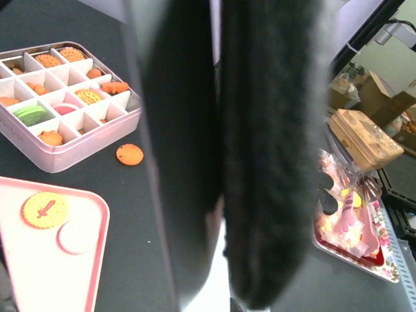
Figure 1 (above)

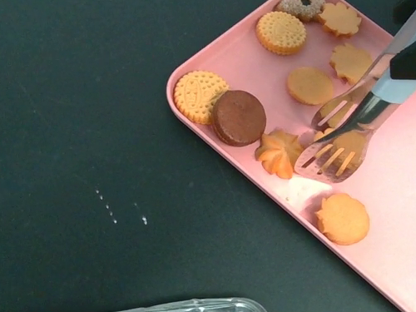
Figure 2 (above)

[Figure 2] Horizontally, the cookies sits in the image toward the right.
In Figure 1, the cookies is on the left.
